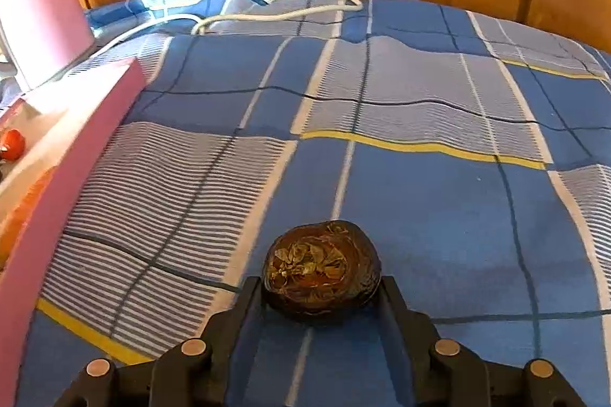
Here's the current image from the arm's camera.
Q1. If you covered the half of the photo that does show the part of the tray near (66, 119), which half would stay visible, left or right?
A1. right

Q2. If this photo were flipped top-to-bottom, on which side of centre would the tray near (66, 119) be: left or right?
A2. left

